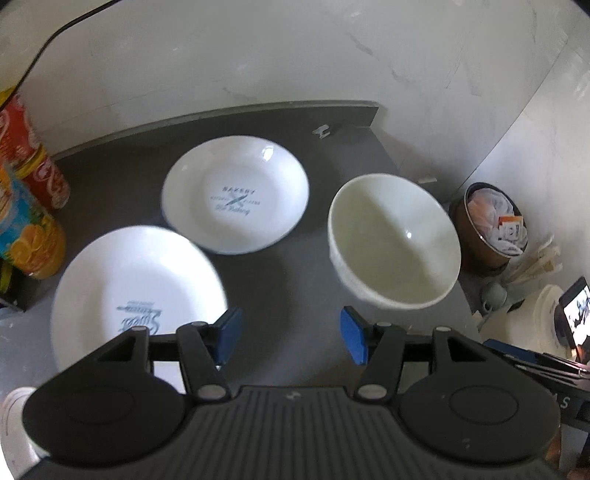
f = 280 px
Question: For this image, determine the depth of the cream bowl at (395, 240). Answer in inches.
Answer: 13.3in

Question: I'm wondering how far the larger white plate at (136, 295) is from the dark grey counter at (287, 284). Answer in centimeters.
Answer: 17.2cm

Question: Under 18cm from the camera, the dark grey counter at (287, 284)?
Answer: no

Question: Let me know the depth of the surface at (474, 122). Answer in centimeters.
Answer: 54.8cm

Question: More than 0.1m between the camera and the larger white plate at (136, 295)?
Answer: yes

